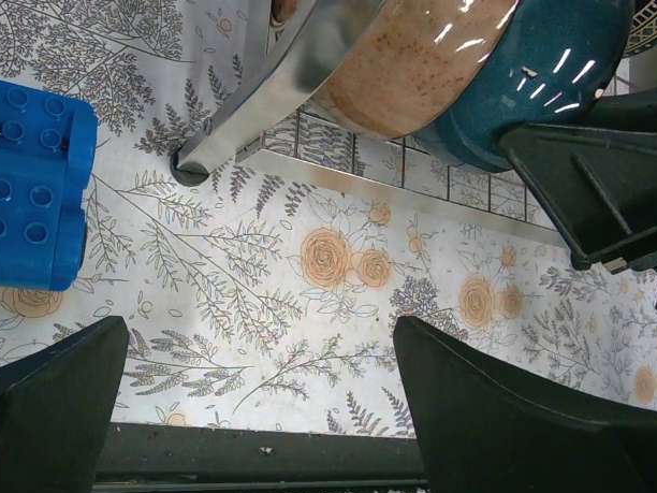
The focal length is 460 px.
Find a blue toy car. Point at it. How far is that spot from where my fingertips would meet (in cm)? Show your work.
Where the fingertips would meet: at (262, 321), depth ≈ 14.9 cm
Blue toy car: at (12, 228), depth ≈ 19.4 cm
Ahead = object depth − fingertip depth = 19.4 − 14.9 = 4.5 cm
Right of the fingertips ≈ -10.6 cm
Down from the fingertips ≈ -3.3 cm
Distance = √(ahead² + right² + down²) = √(4.5² + (-10.6)² + (-3.3)²) = 12.0 cm
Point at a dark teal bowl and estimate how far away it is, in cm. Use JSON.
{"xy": [546, 72], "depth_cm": 20.0}
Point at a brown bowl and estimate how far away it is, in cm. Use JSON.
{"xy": [405, 74], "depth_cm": 18.0}
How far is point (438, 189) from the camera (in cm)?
35.6
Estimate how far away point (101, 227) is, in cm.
24.5
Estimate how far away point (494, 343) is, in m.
0.375
